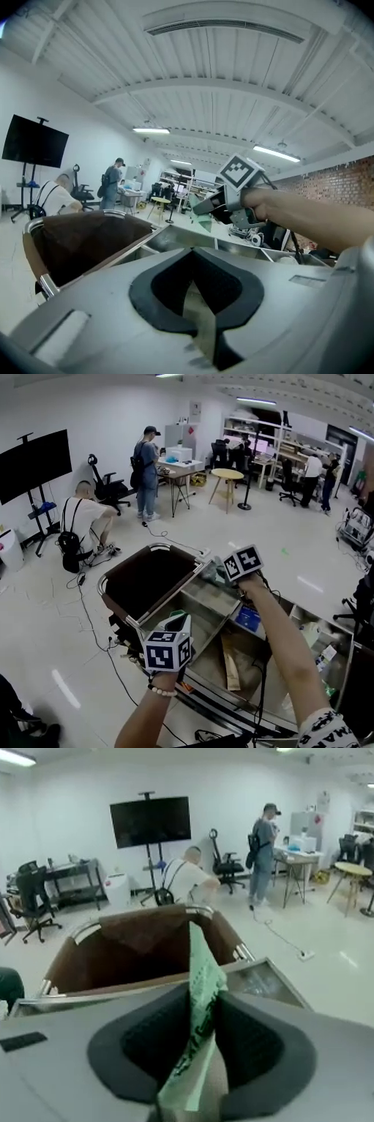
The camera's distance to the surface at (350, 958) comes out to 1.42 metres.
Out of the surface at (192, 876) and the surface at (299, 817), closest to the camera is the surface at (192, 876).
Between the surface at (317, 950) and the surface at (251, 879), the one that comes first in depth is the surface at (317, 950).
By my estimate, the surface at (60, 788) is 1.91 metres from the camera.
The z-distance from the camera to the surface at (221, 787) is 2.27 metres.
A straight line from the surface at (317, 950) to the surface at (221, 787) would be 3.02 metres long.
